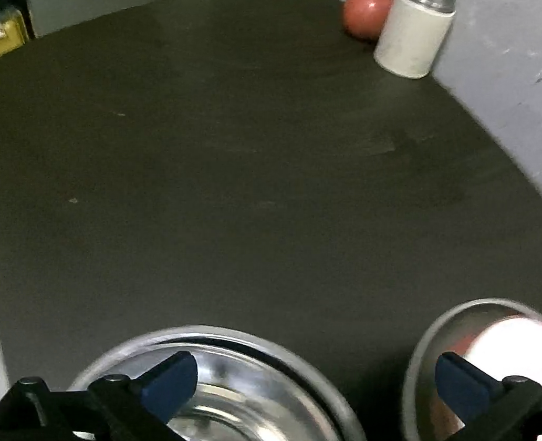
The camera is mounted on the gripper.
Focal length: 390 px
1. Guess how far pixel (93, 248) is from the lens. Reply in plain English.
Pixel (93, 248) sits about 10.1 inches away.
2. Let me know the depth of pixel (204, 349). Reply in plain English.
Around 7.7 inches.
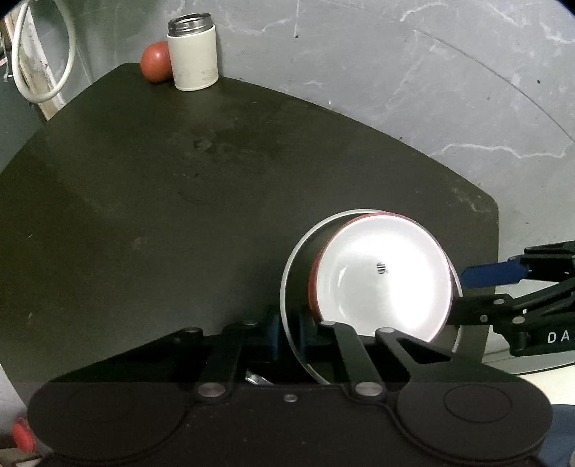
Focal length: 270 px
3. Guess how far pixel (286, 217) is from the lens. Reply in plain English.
Pixel (286, 217) sits about 9.3 inches away.
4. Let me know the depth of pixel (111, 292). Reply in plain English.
Around 7.5 inches.
